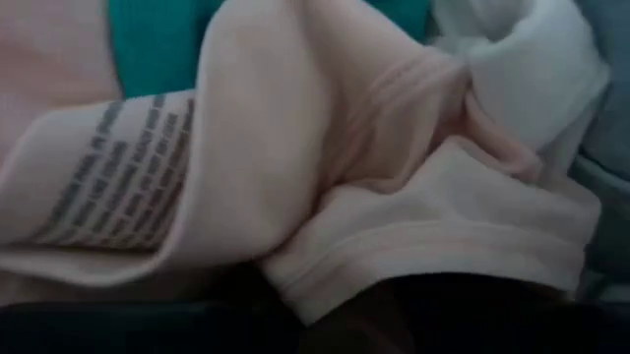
Q: Checking: how far is the surface at 381,237 from my camera right now (millimeters)?
A: 81 millimetres
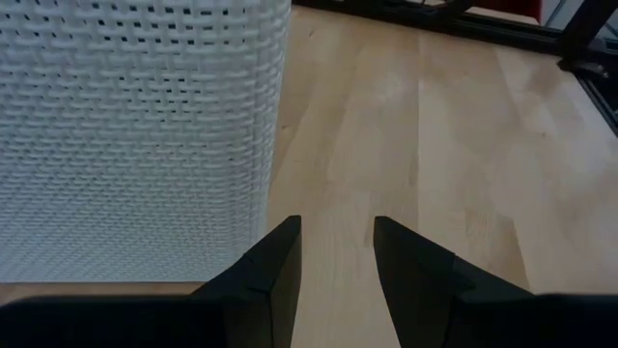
Q: Checking: how far is the surface at 398,27 from my camera right now (millimeters)?
A: 543 millimetres
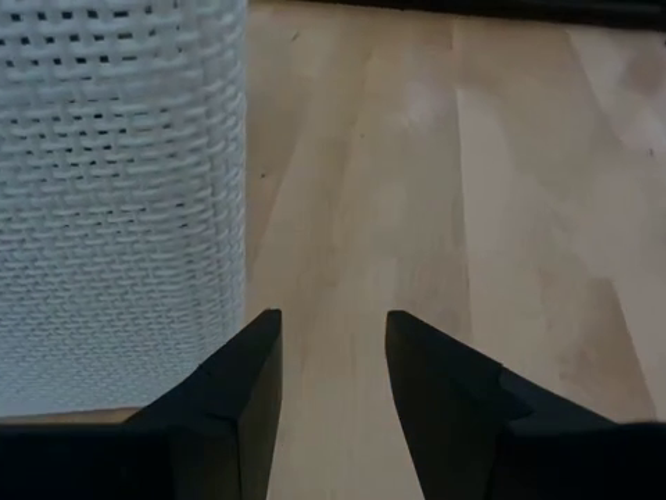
Q: Checking: how far is the surface at 296,209 from my camera right now (millimeters)?
A: 306 millimetres
